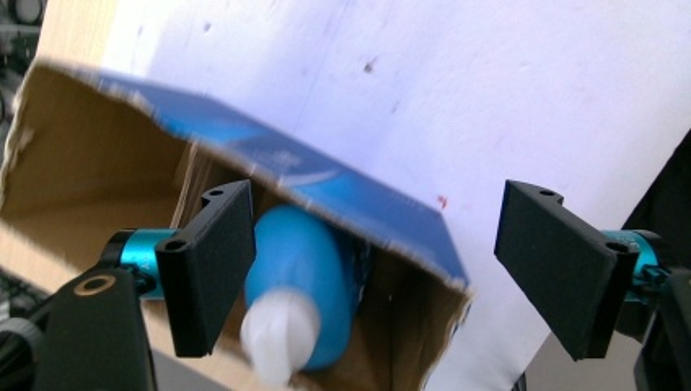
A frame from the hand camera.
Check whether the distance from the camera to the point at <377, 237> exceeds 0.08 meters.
Yes.
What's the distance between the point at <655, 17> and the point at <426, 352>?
~0.309 meters.
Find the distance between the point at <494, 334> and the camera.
~0.336 meters.
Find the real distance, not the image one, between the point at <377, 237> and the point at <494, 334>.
~0.242 meters.
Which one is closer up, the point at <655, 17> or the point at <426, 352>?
The point at <426, 352>.
